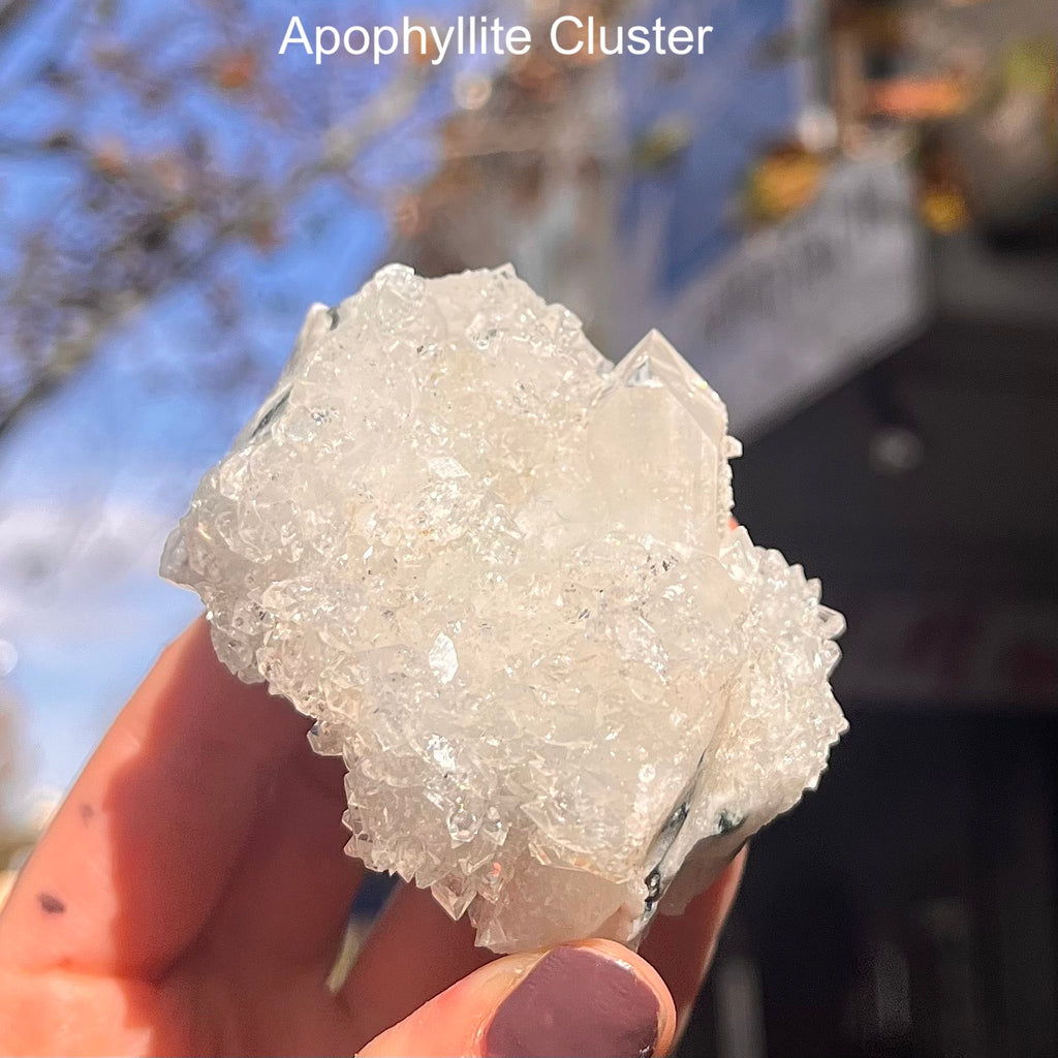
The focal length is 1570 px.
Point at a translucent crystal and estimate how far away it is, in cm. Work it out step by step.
Pixel: (517, 604)
Opposite edges: (305, 323), (717, 869)
Size in pixels = √((717 - 305)² + (869 - 323)²) = 684 px
True size ≈ 6.1 cm
Depth = focal length × true size / size in pixels = 1570 × 6.1 / 684 = 14.0 cm
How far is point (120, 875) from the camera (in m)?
0.155
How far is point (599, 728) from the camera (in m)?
0.136
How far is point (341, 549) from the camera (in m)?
0.140
